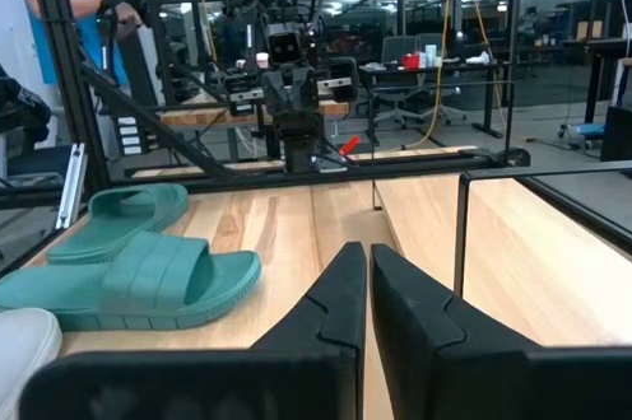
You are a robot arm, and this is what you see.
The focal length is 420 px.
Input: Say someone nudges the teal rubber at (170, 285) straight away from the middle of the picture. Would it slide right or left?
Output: left
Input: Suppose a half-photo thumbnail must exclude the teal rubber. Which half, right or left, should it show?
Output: right
